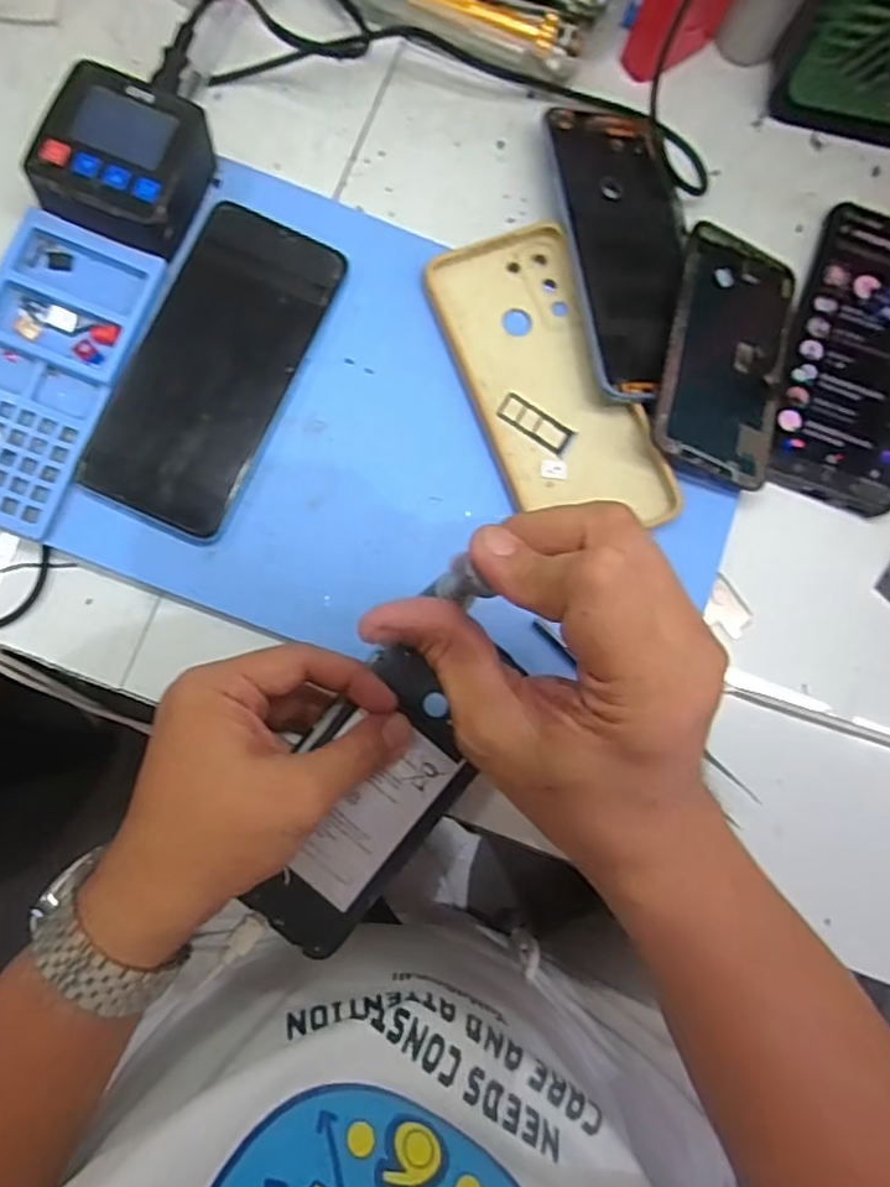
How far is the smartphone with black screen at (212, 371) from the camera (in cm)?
35.2
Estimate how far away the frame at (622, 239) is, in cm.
37.2
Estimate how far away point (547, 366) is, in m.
0.36
